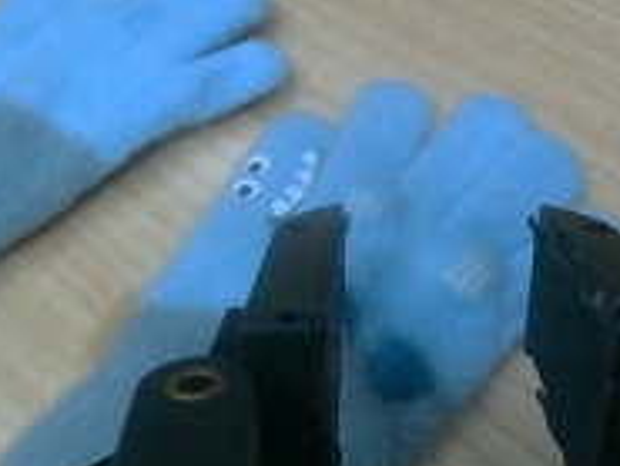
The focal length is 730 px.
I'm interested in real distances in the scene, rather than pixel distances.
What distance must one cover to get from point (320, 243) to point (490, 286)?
0.065 metres

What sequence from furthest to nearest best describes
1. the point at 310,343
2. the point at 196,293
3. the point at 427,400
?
the point at 196,293
the point at 427,400
the point at 310,343

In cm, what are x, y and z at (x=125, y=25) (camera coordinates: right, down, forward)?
(-4.9, -5.6, 20.0)

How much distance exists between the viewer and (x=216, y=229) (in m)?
0.169

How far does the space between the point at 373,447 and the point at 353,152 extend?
0.227 feet

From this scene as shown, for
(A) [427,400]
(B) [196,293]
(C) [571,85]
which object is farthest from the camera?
(C) [571,85]

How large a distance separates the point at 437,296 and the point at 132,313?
0.070 meters

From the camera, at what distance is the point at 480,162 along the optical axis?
16.5cm

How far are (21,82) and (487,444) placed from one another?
144mm

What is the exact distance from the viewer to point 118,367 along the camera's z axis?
0.498 feet

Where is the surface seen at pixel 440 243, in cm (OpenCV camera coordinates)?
(2.8, 0.2, 15.1)

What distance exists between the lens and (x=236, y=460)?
0.059 m

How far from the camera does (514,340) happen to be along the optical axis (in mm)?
140

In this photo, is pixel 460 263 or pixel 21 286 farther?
pixel 21 286

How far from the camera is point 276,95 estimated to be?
0.642 ft

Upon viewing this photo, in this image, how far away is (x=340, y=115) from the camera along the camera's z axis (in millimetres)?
190

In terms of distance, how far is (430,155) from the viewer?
0.168m

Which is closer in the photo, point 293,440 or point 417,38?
point 293,440

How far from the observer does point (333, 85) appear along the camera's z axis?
19.6cm

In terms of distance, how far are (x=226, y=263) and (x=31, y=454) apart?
0.176 ft

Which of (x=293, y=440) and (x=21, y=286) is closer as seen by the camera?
(x=293, y=440)

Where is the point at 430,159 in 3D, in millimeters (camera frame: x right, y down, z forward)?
(28, -17, 167)

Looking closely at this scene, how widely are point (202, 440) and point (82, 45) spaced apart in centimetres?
16.0
